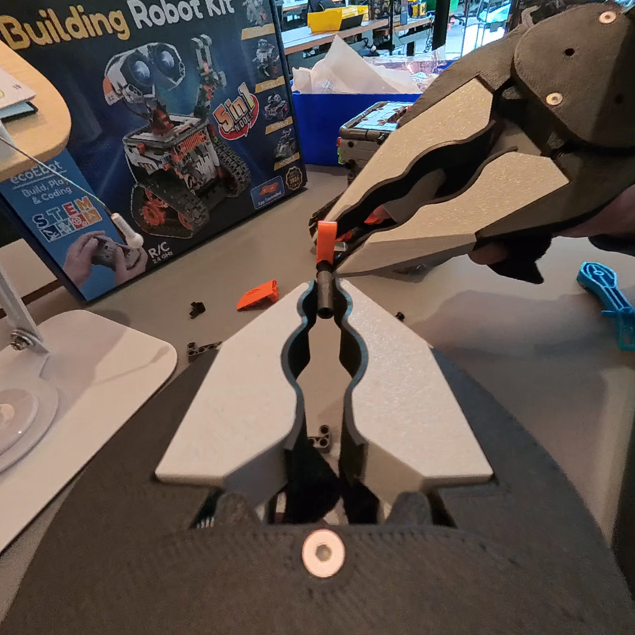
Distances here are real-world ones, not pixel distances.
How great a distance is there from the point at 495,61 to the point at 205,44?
301 mm

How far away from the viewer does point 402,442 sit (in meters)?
0.069

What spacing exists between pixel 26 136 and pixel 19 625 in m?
0.260

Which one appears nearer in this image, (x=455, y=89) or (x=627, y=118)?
(x=627, y=118)

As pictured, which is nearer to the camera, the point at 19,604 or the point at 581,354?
the point at 19,604

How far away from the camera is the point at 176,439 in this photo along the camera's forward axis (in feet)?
0.232

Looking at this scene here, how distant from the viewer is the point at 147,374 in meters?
0.271

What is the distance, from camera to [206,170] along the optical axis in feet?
1.239

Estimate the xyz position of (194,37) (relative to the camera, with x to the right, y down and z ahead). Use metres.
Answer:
(-0.115, -0.263, 0.325)

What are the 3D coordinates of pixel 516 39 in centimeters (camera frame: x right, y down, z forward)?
(8.9, -12.4, 14.9)

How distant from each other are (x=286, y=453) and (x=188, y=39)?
39.9cm

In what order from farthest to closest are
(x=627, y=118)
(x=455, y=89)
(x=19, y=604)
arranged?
(x=455, y=89), (x=627, y=118), (x=19, y=604)

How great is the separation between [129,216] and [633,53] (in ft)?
1.235

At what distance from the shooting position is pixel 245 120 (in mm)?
387

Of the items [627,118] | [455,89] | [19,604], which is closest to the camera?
[19,604]

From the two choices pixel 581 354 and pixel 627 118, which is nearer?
pixel 627 118

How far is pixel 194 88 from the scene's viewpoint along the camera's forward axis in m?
0.340

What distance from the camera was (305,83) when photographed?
473 millimetres

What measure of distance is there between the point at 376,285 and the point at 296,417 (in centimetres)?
26.0

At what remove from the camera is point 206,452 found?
0.068m

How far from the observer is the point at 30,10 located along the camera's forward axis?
0.820ft

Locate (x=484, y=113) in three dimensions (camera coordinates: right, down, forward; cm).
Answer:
(7.3, -8.9, 14.6)

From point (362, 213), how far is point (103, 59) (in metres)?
0.286
